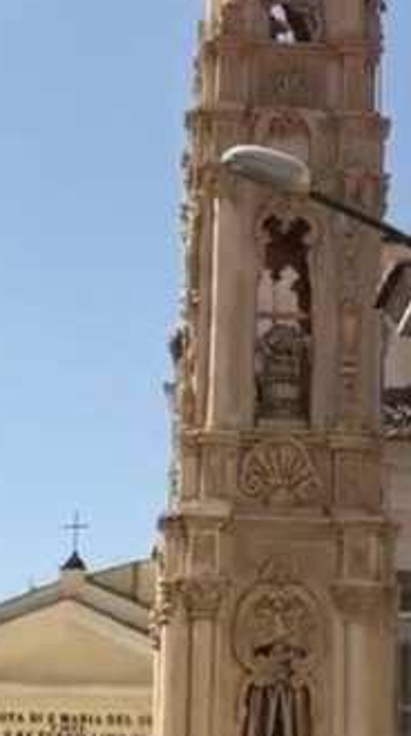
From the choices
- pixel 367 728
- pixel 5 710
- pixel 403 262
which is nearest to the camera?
pixel 403 262

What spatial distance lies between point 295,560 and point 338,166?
5.55 metres

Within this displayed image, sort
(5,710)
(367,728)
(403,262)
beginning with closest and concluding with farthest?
(403,262) → (367,728) → (5,710)

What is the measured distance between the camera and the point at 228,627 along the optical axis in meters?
35.7

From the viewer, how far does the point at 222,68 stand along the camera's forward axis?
37649 mm

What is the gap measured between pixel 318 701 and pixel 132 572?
431 inches

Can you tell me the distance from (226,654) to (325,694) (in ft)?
4.65

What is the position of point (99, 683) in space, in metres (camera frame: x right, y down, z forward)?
(-1.73, 5.14, 43.83)

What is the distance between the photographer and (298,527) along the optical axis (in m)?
36.3

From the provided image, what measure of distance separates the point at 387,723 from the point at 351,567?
6.98 feet

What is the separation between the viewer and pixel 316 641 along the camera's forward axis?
117ft

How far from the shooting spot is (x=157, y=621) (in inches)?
1431

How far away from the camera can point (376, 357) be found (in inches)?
1449

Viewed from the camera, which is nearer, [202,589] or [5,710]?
[202,589]

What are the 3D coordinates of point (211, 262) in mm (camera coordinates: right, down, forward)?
(77, -1455, 36824)

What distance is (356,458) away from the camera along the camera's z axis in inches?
1435

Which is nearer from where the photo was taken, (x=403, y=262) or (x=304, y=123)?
(x=403, y=262)

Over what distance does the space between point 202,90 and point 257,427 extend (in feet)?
16.1

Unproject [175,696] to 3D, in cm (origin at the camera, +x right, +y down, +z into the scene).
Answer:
(-39, 431, 3527)

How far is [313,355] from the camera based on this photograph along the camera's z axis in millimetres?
36996

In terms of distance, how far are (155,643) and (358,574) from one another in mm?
3533

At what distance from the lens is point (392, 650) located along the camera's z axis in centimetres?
3590
